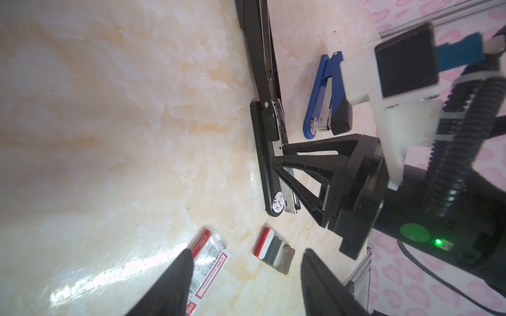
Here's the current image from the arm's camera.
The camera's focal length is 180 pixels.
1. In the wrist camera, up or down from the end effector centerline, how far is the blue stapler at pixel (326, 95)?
Go 0.039 meters up.
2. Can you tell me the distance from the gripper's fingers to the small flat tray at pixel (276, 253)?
Roughly 0.188 meters.
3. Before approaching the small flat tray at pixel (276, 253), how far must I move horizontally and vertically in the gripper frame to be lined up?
Move the gripper 0.045 meters right and 0.145 meters down.
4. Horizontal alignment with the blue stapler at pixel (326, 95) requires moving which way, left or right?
Right, judging by the image.
